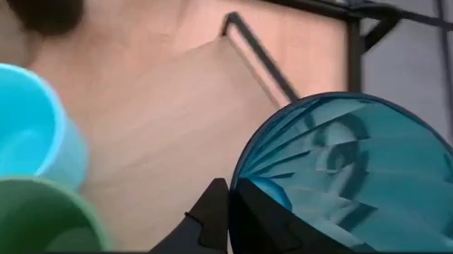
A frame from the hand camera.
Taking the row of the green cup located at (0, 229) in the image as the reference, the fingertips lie above it.
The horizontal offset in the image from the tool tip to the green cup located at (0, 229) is 5 inches to the left.
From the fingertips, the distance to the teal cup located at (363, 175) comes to 3 inches.
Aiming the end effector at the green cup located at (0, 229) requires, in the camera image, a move down.
